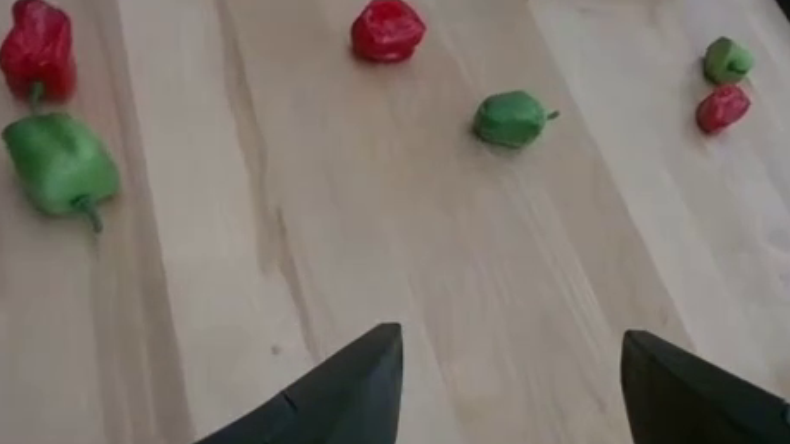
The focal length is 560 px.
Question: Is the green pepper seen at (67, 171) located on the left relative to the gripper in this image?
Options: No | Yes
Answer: Yes

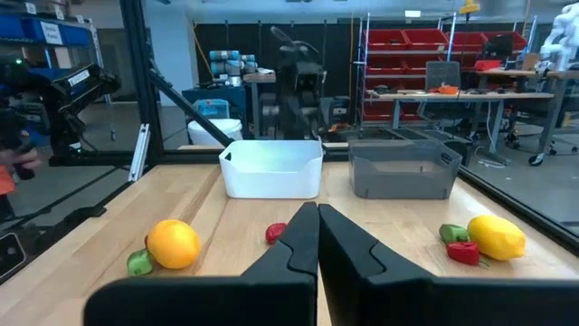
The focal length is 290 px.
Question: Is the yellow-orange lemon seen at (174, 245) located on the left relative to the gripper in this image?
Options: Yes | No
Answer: Yes

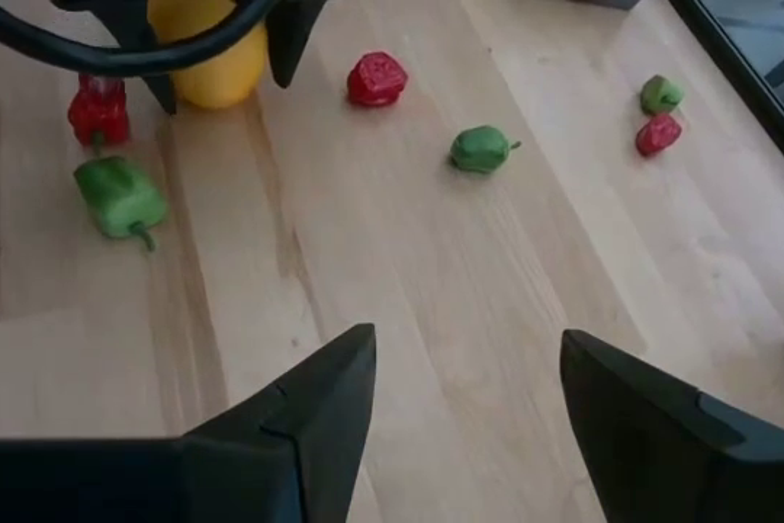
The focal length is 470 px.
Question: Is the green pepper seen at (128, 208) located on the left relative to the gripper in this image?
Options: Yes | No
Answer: Yes

